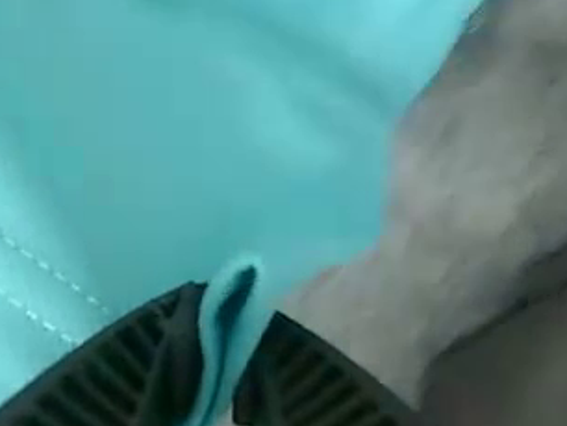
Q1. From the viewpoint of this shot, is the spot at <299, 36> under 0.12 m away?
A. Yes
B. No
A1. B

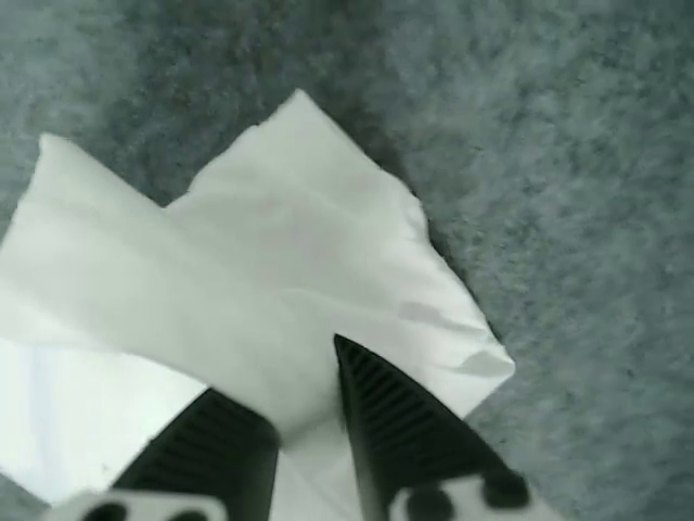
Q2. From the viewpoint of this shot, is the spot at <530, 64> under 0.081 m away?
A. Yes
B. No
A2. B

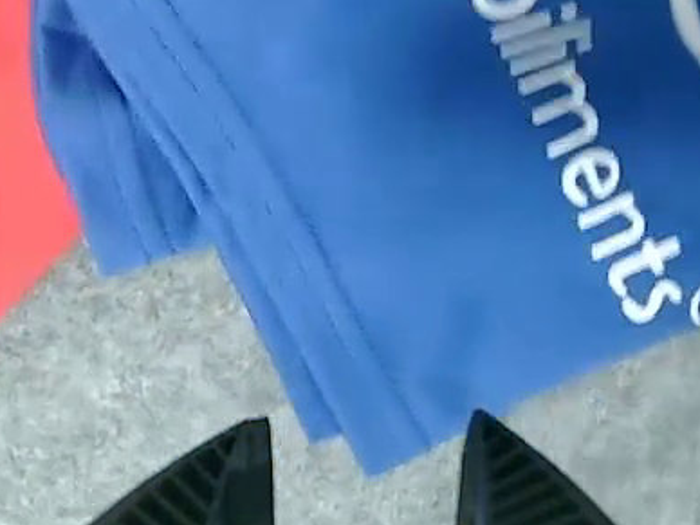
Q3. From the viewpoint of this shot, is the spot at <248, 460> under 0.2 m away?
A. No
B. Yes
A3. B

